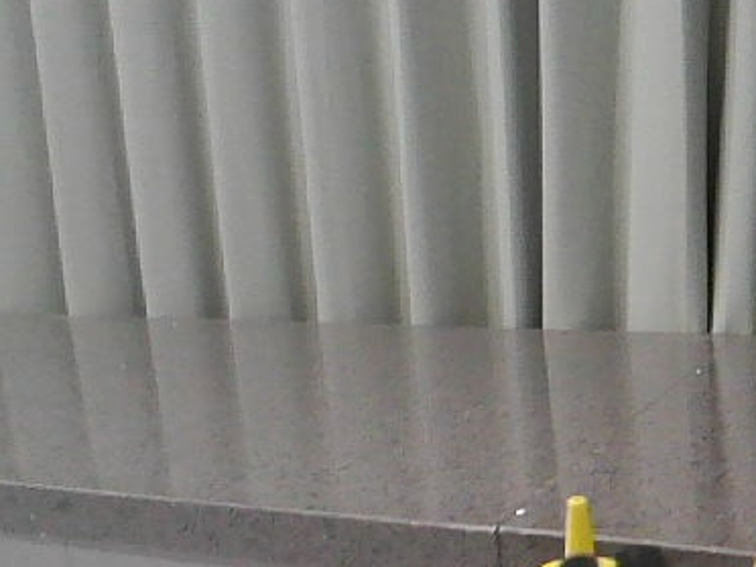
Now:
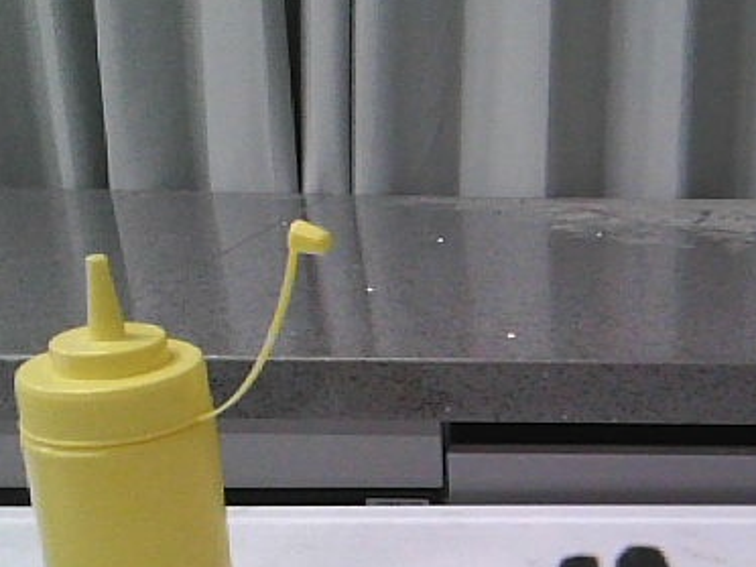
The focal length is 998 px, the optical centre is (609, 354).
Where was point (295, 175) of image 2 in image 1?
[705, 312]
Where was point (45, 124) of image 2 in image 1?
[494, 269]
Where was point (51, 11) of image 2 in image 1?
[506, 172]
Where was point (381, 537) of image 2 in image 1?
out of view
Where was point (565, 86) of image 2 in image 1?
out of view
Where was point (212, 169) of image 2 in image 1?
[630, 309]
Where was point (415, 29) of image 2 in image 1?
out of view
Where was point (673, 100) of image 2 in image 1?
out of view
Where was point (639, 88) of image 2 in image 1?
out of view
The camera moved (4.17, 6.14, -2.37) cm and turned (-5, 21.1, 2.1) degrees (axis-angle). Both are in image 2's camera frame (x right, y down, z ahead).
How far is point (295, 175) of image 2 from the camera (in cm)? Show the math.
Same point in image 1: (705, 312)
Lens distortion: small
Corrected for the turn = (705, 312) rotated by (5, -21.1, -2.1) degrees = (326, 224)
Shift in y = 224 - 175 = 49 px
Pixels from centre = 224 - 354 = -130 px
Depth = (focal length * move down - pixels from centre * move ahead) / shift = (998 * 6.14 - (-130) * (-2.37)) / 49 = (6127.72 - 308.1) / 49 = 5819.62 / 49 = 118.8 cm
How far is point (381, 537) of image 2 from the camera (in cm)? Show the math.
Same point in image 1: out of view, so can't triangulate
Depth ≈ 57.2 cm
